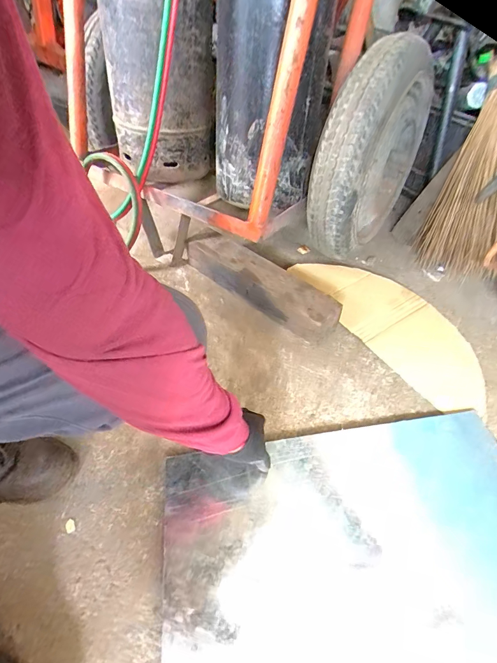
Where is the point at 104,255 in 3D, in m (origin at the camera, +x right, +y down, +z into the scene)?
(-0.099, -0.052, 0.246)

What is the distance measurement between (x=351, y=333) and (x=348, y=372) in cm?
10.8

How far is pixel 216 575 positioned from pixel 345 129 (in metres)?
0.78

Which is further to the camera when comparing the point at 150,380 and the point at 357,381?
the point at 357,381

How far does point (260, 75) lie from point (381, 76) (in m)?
0.25

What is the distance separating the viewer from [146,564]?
1.739 ft

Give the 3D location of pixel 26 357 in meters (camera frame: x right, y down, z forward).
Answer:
(-0.226, 0.027, 0.361)

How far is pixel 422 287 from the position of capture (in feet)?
3.07

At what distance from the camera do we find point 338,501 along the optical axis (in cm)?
60.0

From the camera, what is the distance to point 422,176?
1140 millimetres

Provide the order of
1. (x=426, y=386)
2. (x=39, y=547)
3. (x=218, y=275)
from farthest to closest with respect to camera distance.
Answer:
(x=218, y=275) → (x=426, y=386) → (x=39, y=547)

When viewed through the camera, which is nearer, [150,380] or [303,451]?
[150,380]

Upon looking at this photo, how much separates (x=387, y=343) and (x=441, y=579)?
0.44 meters

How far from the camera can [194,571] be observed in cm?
51.5

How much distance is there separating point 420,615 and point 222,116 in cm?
98.8

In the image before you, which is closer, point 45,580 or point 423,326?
point 45,580

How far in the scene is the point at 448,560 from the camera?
1.896 feet

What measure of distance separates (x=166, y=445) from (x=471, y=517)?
21.23 inches

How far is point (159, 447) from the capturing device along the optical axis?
25.36 inches

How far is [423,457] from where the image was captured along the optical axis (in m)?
0.65

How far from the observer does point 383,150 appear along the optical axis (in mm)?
735

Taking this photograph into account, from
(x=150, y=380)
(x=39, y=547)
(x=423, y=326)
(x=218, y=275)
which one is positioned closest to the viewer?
(x=150, y=380)

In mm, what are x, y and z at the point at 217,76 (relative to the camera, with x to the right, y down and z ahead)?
(-74, -611, 851)
